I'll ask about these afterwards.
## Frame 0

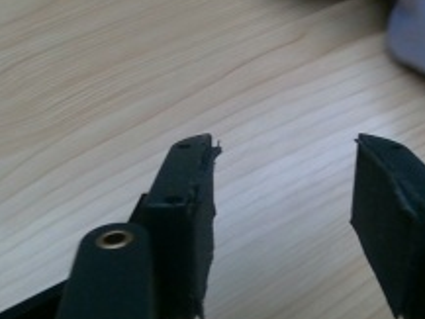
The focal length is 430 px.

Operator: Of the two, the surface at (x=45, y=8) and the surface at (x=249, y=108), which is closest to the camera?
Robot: surface at (x=249, y=108)
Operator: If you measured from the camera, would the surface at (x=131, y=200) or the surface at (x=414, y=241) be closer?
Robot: surface at (x=414, y=241)
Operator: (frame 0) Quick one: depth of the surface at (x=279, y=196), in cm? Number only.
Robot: 15.9
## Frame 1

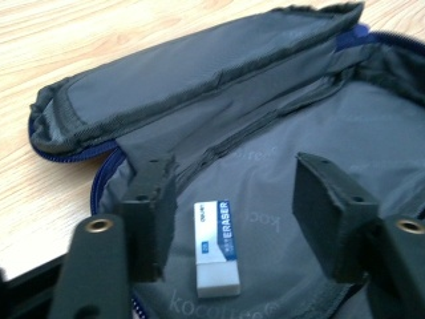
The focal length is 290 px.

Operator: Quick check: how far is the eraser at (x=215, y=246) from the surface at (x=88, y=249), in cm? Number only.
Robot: 7.3
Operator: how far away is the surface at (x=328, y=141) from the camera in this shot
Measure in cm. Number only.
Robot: 17.9
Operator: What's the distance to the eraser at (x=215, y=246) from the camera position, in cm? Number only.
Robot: 12.5
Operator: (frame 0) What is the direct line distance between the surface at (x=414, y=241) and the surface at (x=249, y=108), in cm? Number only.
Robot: 11.8
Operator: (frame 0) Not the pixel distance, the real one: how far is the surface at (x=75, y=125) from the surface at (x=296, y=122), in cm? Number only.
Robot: 9.3
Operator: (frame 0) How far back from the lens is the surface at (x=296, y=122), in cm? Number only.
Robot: 17.7
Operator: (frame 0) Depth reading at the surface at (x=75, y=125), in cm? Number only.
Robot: 18.2
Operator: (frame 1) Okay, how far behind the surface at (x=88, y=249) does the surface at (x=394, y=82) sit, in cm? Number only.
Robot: 13.8
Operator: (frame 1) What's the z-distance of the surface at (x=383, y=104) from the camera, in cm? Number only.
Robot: 19.6
